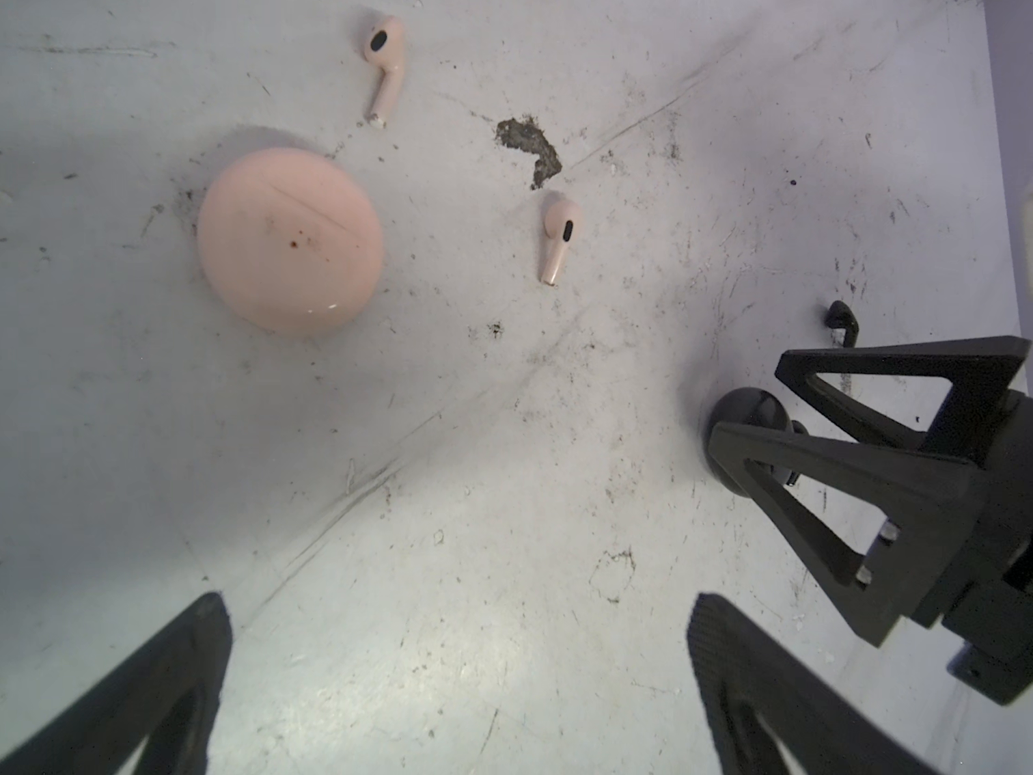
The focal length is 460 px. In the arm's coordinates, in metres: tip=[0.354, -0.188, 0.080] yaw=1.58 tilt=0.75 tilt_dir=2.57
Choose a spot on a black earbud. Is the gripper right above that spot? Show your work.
Black earbud: at (842, 320)
Spot straight below the gripper: (380, 551)
Offset right in the image ≈ 0.278 m
Offset up in the image ≈ 0.096 m
Image right, in the arm's axes = (cos(yaw), sin(yaw)) = (cos(1.58), sin(1.58)) = (-0.009, 1.000)
Image up, in the arm's axes = (-sin(yaw), cos(yaw)) = (-1.000, -0.009)
Move = offset right · image right + offset up · image up = 0.278 · (-0.009, 1.000) + 0.096 · (-1.000, -0.009) = (-0.099, 0.277) m
Target = tip + move = (0.354, -0.188) + (-0.099, 0.277) = (0.255, 0.089) m
Distance to move = √((-0.099)² + 0.277²) = 0.294 m
Lined up (within 0.02 m)? 0.294 ≥ 0.02, so no
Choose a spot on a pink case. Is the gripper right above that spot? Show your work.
Pink case: at (289, 240)
Spot straight below the gripper: (380, 551)
Offset right in the image ≈ -0.034 m
Offset up in the image ≈ 0.083 m
Image right, in the arm's axes = (cos(yaw), sin(yaw)) = (cos(1.58), sin(1.58)) = (-0.009, 1.000)
Image up, in the arm's axes = (-sin(yaw), cos(yaw)) = (-1.000, -0.009)
Move = offset right · image right + offset up · image up = -0.034 · (-0.009, 1.000) + 0.083 · (-1.000, -0.009) = (-0.083, -0.035) m
Target = tip + move = (0.354, -0.188) + (-0.083, -0.035) = (0.271, -0.223) m
Distance to move = √((-0.083)² + (-0.035)²) = 0.090 m
Lined up (within 0.02 m)? 0.090 ≥ 0.02, so no
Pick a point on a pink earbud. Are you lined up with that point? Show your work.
Pink earbud: at (385, 63)
Spot straight below the gripper: (380, 551)
Offset right in the image ≈ -0.007 m
Offset up in the image ≈ 0.150 m
Image right, in the arm's axes = (cos(yaw), sin(yaw)) = (cos(1.58), sin(1.58)) = (-0.009, 1.000)
Image up, in the arm's axes = (-sin(yaw), cos(yaw)) = (-1.000, -0.009)
Move = offset right · image right + offset up · image up = -0.007 · (-0.009, 1.000) + 0.150 · (-1.000, -0.009) = (-0.150, -0.008) m
Target = tip + move = (0.354, -0.188) + (-0.150, -0.008) = (0.204, -0.196) m
Distance to move = √((-0.150)² + (-0.008)²) = 0.150 m
Lined up (within 0.02 m)? 0.150 ≥ 0.02, so no
